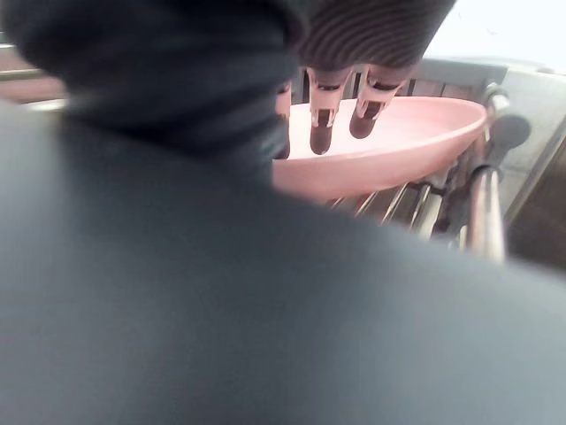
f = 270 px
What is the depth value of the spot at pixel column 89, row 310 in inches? 1.4 inches
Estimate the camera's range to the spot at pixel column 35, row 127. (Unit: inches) 1.7 inches
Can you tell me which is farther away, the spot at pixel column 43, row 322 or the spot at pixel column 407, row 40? the spot at pixel column 407, row 40
